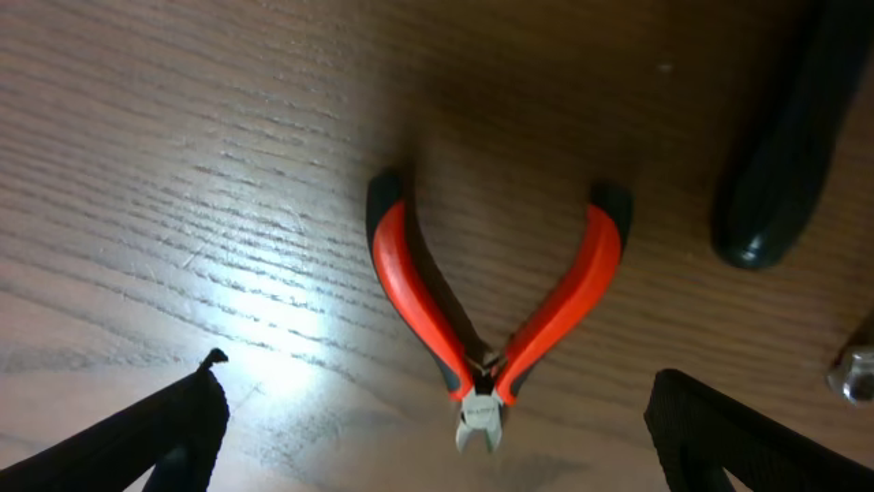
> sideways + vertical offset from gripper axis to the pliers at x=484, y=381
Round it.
In gripper coordinates, pointing the fingers straight at the pliers at x=484, y=381 calls for a shift of 0.02 m to the right and 0.04 m down.
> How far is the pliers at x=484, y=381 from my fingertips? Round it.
The distance separating the pliers at x=484, y=381 from the fingertips is 0.06 m.
